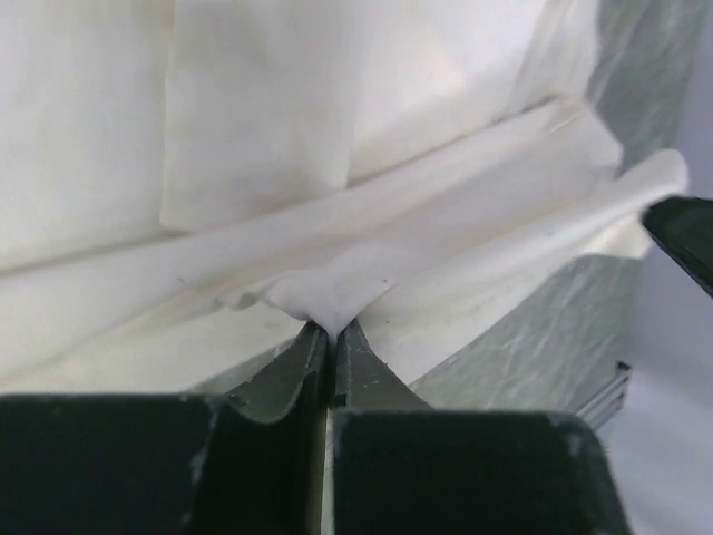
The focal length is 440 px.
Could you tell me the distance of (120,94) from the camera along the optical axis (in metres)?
0.144

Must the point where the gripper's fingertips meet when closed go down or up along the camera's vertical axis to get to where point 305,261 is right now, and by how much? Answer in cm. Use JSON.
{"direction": "up", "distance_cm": 2.2}

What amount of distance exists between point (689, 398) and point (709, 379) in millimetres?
40

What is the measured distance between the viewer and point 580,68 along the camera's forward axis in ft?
0.926

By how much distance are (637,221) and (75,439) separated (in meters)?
0.191

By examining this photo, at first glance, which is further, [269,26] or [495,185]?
[495,185]

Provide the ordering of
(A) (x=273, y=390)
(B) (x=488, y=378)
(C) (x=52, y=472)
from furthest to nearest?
1. (B) (x=488, y=378)
2. (A) (x=273, y=390)
3. (C) (x=52, y=472)

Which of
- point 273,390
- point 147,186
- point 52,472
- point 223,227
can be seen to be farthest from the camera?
point 223,227

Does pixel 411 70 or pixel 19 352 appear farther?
pixel 411 70

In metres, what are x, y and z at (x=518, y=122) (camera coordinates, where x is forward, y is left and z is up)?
(0.259, -0.098, 0.088)

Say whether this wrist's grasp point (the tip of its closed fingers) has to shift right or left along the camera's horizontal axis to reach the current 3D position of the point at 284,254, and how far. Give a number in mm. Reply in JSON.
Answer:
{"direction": "left", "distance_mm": 25}

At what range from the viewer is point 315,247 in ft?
0.654

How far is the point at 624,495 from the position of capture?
0.641 m

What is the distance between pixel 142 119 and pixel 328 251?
0.090 m

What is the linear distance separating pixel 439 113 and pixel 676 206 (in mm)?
116

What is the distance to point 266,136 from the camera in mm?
178

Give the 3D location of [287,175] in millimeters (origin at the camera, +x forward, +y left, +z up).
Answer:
(190, 29, 41)

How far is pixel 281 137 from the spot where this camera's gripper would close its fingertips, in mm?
84

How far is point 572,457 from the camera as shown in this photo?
1.23 inches

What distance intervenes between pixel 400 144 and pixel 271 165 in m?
0.071

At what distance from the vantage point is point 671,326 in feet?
1.635

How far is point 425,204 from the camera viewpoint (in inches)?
9.03

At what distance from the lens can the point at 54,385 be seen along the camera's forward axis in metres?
0.162

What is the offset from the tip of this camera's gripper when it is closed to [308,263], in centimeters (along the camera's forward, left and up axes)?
(4.2, 1.5, 2.1)

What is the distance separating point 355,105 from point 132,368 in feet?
0.487

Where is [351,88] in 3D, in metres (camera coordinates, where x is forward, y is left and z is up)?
(0.193, 0.002, 0.081)

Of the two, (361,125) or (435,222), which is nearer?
(361,125)
